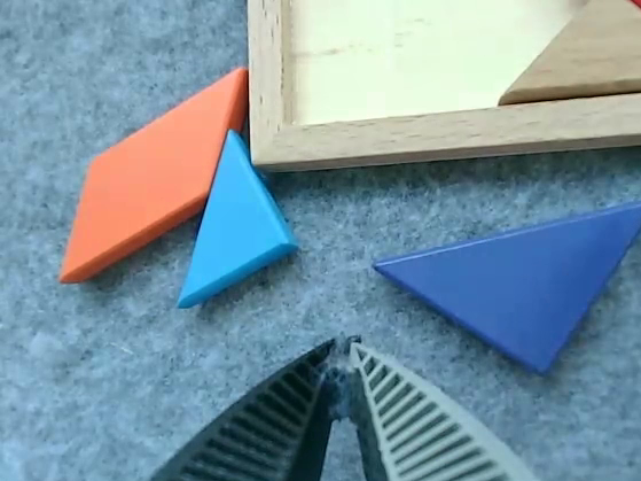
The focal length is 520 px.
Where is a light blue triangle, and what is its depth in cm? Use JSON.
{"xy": [236, 225], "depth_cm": 13.2}
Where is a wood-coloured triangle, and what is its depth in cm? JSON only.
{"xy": [597, 63], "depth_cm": 12.0}
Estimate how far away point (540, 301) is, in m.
0.118
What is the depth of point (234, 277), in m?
0.133
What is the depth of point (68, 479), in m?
0.146
